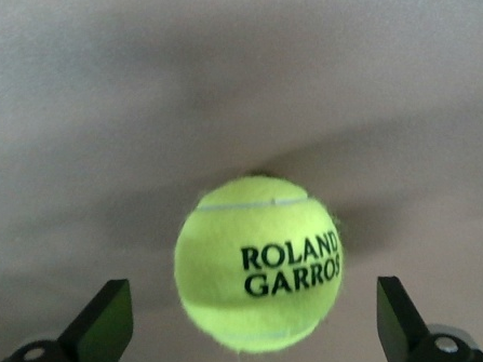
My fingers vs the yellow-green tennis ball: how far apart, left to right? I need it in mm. Right: 3 mm
